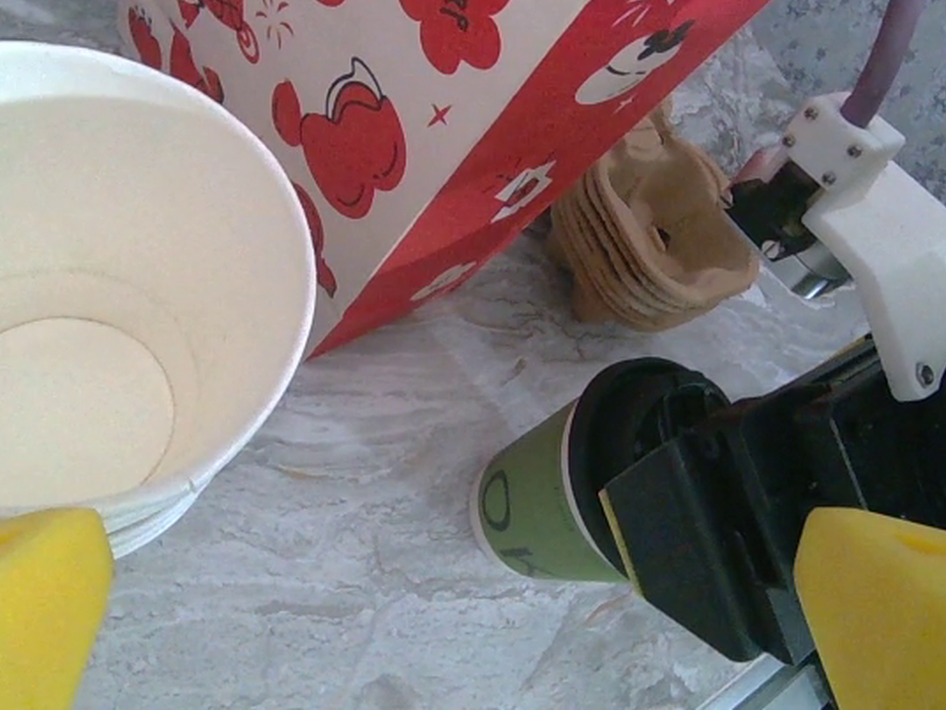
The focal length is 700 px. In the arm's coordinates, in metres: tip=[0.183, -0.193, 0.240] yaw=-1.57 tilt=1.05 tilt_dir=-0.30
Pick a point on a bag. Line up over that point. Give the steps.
Bag: pixel (399, 75)
Spot straight below the gripper: (187, 637)
Gap right in the picture ≈ 0.008 m
Gap up in the picture ≈ 0.140 m
Picture right, in the arm's axes = (cos(yaw), sin(yaw)) = (cos(-1.57), sin(-1.57)) = (0.001, -1.000)
Picture up, in the arm's axes = (-sin(yaw), cos(yaw)) = (1.000, 0.001)
Move = gap right × picture right + gap up × picture up = 0.008 × (0.001, -1.000) + 0.140 × (1.000, 0.001) = (0.140, -0.008) m
Target = tip + move = (0.183, -0.193) + (0.140, -0.008) = (0.323, -0.201) m
Distance to move = √(0.140² + (-0.008)²) = 0.140 m
Lined up before moving (within 0.02 m)? 0.140 ≥ 0.02, so no
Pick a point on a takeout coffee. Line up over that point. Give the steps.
Takeout coffee: pixel (532, 507)
Spot straight below the gripper: (187, 637)
Gap right in the picture ≈ 0.118 m
Gap up in the picture ≈ 0.048 m
Picture right, in the arm's axes = (cos(yaw), sin(yaw)) = (cos(-1.57), sin(-1.57)) = (0.001, -1.000)
Picture up, in the arm's axes = (-sin(yaw), cos(yaw)) = (1.000, 0.001)
Move = gap right × picture right + gap up × picture up = 0.118 × (0.001, -1.000) + 0.048 × (1.000, 0.001) = (0.048, -0.118) m
Target = tip + move = (0.183, -0.193) + (0.048, -0.118) = (0.231, -0.311) m
Distance to move = √(0.048² + (-0.118)²) = 0.127 m
Lined up before moving (within 0.02 m)? 0.127 ≥ 0.02, so no
